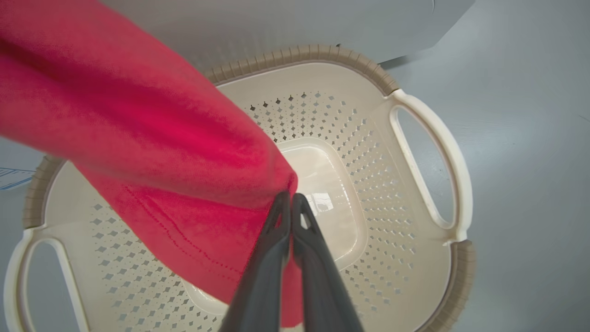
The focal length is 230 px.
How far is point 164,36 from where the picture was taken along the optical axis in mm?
153

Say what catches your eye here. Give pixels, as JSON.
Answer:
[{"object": "basket", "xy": [368, 152]}, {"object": "red clothes", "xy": [152, 139]}]

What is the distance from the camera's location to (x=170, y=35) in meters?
0.154

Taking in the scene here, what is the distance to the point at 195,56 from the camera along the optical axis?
0.574 ft
